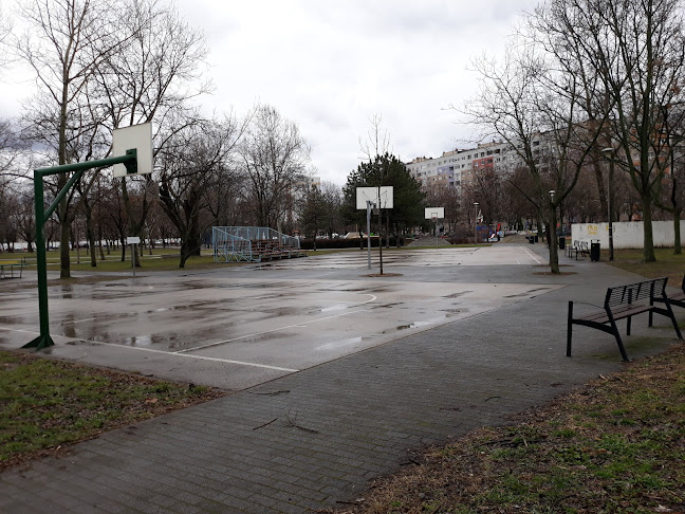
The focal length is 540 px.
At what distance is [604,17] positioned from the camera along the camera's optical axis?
22328 mm

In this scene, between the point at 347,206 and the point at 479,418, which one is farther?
the point at 347,206

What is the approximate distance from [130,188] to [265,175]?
523 inches

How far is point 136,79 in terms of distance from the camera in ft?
107

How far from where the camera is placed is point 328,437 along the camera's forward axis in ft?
15.4

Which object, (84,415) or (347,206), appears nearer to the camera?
(84,415)

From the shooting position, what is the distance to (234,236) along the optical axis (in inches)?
1759

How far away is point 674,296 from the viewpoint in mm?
9742

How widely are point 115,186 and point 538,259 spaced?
1166 inches

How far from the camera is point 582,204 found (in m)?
78.4

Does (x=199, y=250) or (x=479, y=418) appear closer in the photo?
(x=479, y=418)

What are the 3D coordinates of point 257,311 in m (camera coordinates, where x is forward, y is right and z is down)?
(14.02, -2.22, 1.42)

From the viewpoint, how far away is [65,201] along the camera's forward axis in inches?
1227

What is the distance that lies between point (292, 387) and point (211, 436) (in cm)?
170

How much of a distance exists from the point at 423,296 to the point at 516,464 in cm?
1231

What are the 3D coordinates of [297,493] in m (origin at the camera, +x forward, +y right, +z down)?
(3.67, -0.31, 1.61)

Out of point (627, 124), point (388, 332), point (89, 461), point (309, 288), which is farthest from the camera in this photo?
point (627, 124)

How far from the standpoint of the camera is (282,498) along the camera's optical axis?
3602mm

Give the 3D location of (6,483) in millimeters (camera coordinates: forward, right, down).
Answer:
(3984, -2488, 1681)

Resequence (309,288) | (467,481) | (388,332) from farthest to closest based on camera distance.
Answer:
(309,288) > (388,332) > (467,481)

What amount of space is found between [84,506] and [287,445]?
5.18 ft

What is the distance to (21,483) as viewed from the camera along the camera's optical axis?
3.98 m

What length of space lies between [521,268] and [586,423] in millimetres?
23033
